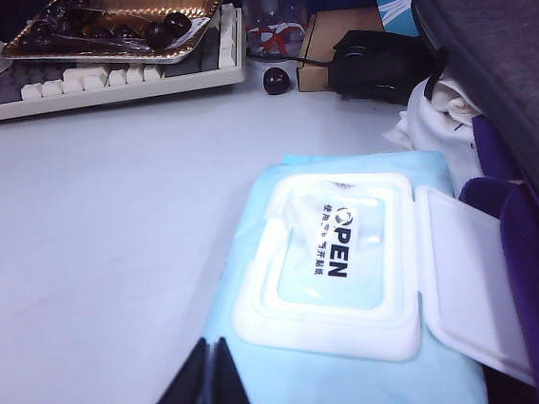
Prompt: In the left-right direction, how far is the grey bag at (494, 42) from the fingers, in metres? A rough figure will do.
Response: 0.15 metres to the right

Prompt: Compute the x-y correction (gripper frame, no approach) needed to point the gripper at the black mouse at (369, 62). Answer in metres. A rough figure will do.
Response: 0.11 metres to the right, 0.04 metres down

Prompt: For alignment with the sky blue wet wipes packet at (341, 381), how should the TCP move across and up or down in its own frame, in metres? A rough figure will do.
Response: 0.05 metres to the right, 0.09 metres down

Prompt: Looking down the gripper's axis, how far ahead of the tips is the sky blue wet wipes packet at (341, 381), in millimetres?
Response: approximately 47 millimetres

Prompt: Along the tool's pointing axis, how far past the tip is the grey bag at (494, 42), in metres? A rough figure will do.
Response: approximately 0.21 metres

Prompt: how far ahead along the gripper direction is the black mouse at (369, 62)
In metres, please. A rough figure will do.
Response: approximately 0.33 metres

